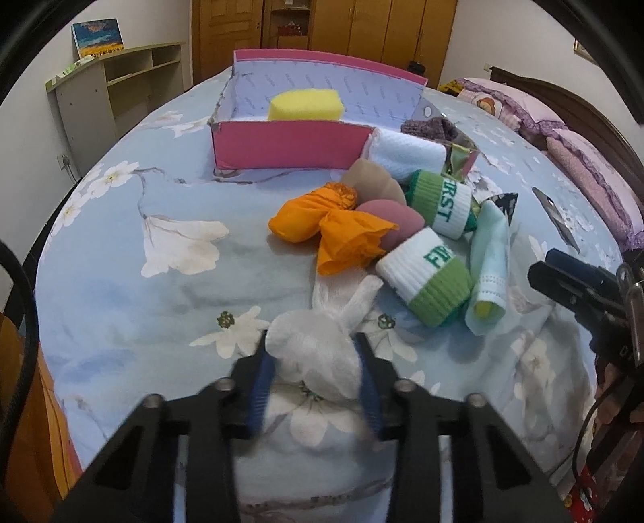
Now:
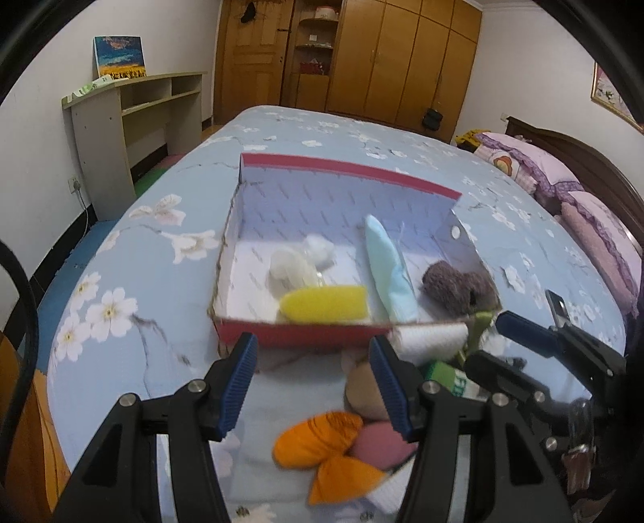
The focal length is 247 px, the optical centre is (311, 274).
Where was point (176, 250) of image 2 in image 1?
[176, 131]
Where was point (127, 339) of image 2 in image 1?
[126, 184]
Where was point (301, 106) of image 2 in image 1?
hidden
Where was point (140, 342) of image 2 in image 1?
[139, 181]
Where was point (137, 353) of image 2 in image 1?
[135, 190]
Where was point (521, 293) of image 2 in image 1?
[504, 173]
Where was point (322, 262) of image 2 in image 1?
hidden
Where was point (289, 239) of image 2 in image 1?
hidden
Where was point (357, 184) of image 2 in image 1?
[332, 71]
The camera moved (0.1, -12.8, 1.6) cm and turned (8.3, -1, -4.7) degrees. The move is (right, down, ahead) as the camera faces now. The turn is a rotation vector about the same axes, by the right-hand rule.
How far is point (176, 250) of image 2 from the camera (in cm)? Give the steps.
Same point in image 1: (176, 131)
Lens distortion: too large to triangulate
Depth ≈ 24.6 cm
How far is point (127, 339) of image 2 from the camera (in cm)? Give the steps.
Same point in image 1: (126, 184)
Lens distortion: too large to triangulate
Depth ≈ 16.8 cm
